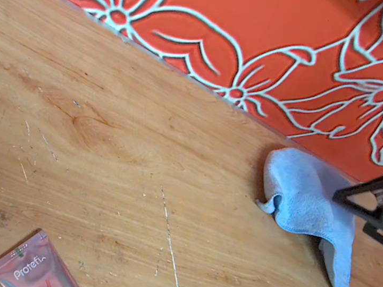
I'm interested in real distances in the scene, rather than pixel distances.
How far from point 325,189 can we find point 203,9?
30.8cm

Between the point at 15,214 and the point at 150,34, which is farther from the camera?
the point at 150,34

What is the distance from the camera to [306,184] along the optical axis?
58.7 cm

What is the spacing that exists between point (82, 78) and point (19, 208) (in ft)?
0.560

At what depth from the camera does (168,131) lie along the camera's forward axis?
1.484ft

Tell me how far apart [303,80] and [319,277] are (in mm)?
274

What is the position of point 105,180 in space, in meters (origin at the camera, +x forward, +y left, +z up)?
(0.337, 0.082, -0.033)

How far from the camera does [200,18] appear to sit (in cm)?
51.8

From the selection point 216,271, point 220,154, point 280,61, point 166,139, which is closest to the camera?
point 216,271

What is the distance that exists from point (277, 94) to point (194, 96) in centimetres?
16.8

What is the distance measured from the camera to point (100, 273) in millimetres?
286

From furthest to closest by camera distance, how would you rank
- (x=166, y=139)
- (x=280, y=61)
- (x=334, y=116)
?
(x=334, y=116) > (x=280, y=61) > (x=166, y=139)

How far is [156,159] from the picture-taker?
1.342 feet

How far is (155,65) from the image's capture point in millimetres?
497

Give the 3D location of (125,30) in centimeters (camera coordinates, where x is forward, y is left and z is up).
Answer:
(50.3, 9.3, 14.5)

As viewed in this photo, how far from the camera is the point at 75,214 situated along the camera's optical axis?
294 mm

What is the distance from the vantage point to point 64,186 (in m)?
0.299

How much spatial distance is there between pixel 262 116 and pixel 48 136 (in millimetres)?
434

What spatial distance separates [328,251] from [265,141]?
0.571 feet

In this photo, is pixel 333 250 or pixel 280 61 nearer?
pixel 333 250

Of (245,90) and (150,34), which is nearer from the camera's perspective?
(150,34)

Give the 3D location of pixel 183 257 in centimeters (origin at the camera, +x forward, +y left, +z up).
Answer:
(36.7, 1.0, -10.8)

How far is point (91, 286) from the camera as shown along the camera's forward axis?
0.274 metres
